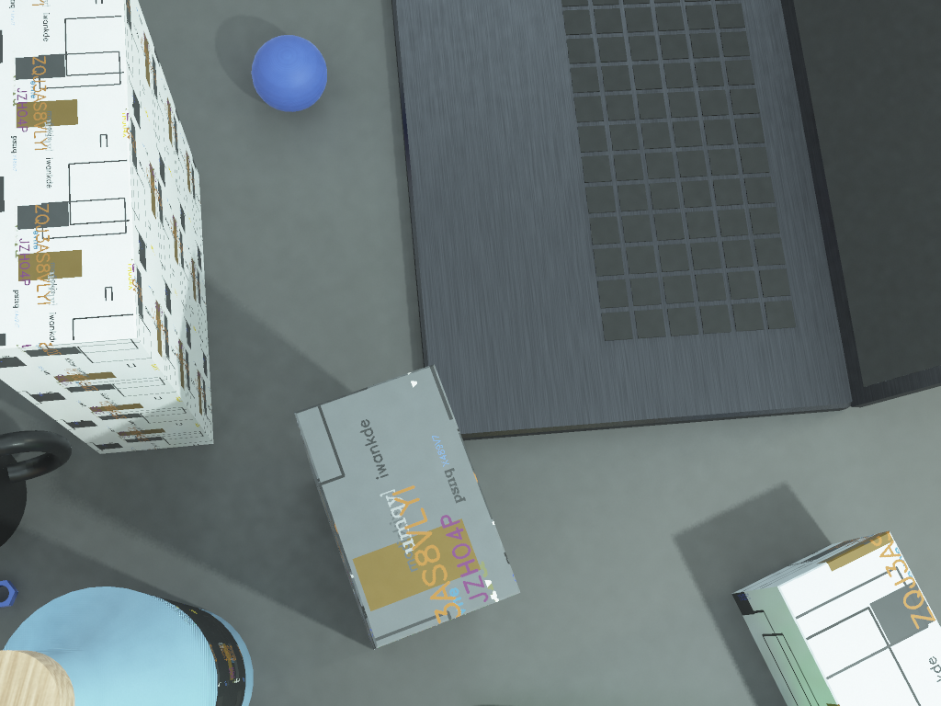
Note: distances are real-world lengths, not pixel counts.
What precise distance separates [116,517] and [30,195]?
238 millimetres

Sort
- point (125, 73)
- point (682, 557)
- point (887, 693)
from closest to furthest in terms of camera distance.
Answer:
point (125, 73), point (887, 693), point (682, 557)

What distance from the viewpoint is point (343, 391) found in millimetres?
642

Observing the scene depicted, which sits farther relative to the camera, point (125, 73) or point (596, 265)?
point (596, 265)

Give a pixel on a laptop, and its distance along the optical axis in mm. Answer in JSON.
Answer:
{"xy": [672, 207], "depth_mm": 672}

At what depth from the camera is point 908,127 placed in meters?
0.63

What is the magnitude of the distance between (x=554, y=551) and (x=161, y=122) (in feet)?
0.98

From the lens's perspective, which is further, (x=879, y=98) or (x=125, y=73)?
(x=879, y=98)

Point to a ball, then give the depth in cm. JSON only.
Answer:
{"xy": [289, 73], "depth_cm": 64.2}

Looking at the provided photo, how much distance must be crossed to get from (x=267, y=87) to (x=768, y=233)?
0.978 ft

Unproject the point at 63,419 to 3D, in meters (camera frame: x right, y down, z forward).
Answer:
(-0.186, 0.031, 0.532)

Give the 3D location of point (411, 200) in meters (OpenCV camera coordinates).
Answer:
(-0.034, -0.087, 0.662)

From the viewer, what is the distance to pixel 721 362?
2.140ft

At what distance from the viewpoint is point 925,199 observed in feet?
2.03

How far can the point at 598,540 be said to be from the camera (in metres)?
0.63

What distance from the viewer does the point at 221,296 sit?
25.55 inches

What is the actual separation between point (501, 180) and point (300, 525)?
0.739 ft

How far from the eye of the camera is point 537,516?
634 mm

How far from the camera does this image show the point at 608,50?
2.278ft
